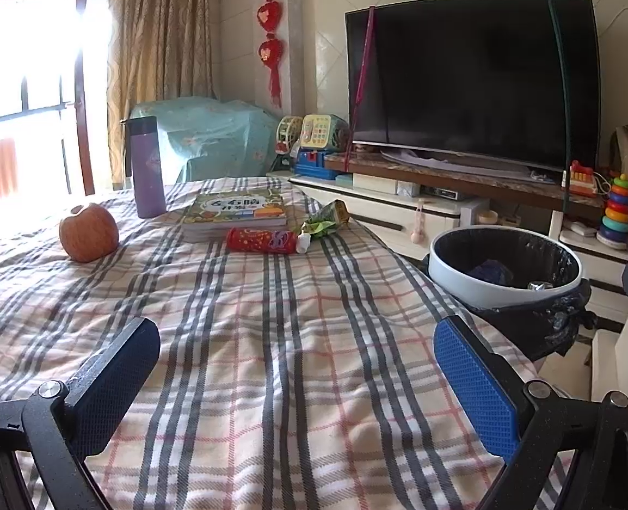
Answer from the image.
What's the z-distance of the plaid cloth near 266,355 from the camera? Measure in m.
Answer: Roughly 0.259 m.
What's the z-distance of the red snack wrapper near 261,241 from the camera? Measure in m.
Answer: Roughly 0.435 m.
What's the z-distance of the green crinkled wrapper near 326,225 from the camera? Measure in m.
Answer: Roughly 0.461 m.
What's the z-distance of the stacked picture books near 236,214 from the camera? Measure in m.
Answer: Roughly 0.521 m.
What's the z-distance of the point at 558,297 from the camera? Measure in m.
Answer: Roughly 0.266 m.
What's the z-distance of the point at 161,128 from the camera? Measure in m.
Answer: Roughly 1.872 m.
